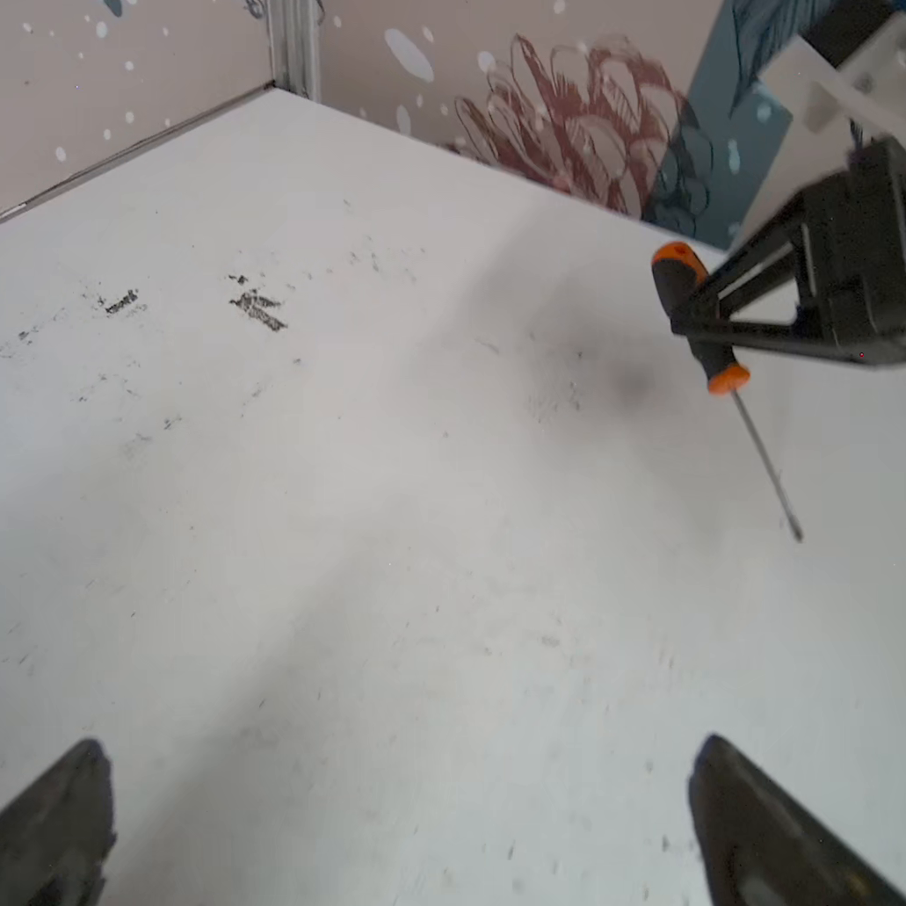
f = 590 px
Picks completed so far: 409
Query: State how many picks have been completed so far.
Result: 409 picks
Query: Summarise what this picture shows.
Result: A black gripper holds an orange and black screwdriver over a scuffed white table, with floral-patterned walls behind and two dark gripper fingers at the bottom edge.
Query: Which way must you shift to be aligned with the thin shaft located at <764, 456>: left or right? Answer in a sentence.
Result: Aligning the TCP with the thin shaft located at <764, 456> requires a shift to the right.
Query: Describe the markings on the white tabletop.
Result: The white surface is covered with scattered dark scuffs, specks and scratches.
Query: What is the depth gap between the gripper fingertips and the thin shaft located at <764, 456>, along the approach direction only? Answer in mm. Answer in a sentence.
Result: Measured along the approach axis, the fingertips are short of the thin shaft located at <764, 456> by 243 mm.
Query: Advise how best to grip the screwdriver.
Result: Hold it firmly by the handle.
